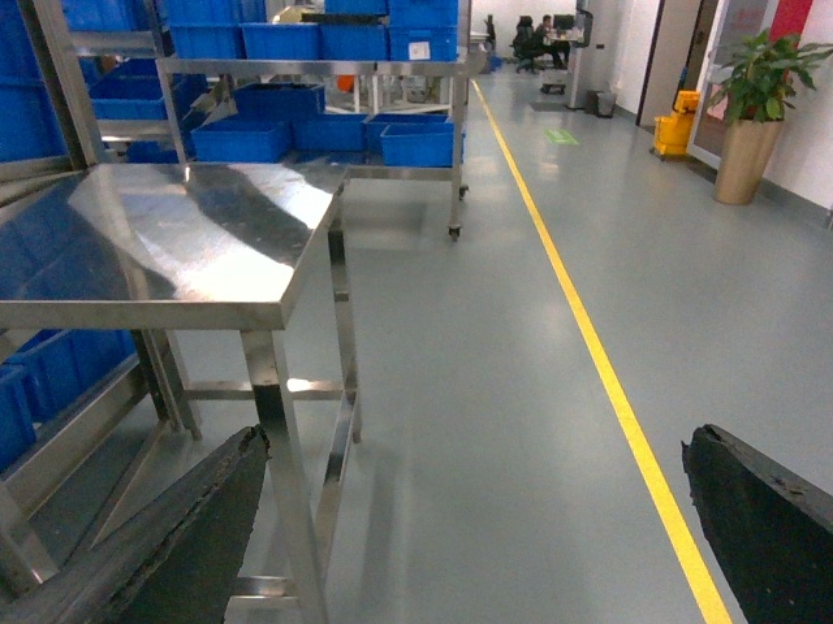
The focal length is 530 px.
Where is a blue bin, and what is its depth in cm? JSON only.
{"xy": [368, 35], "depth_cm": 251.2}
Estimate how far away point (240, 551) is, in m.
0.090
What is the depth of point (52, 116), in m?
1.089
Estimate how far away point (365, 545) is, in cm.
121.7
